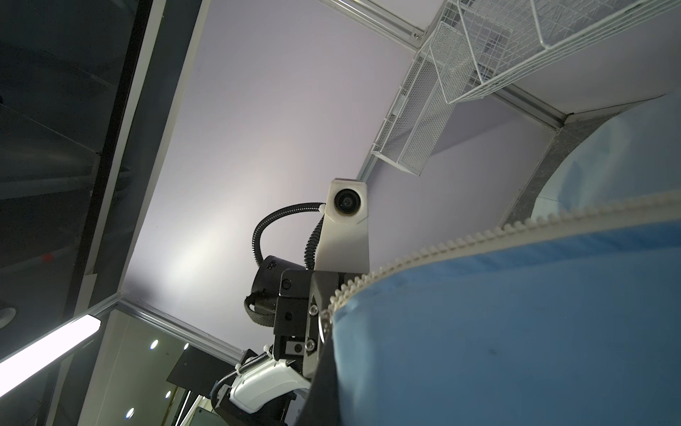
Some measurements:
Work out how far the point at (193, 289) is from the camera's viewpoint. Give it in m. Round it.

0.77 metres

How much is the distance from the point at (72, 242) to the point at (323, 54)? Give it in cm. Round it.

254 centimetres

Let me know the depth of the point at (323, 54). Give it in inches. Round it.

25 inches

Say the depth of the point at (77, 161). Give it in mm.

1971 millimetres

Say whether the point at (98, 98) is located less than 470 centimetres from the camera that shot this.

yes

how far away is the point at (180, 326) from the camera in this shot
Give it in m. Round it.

0.78 metres

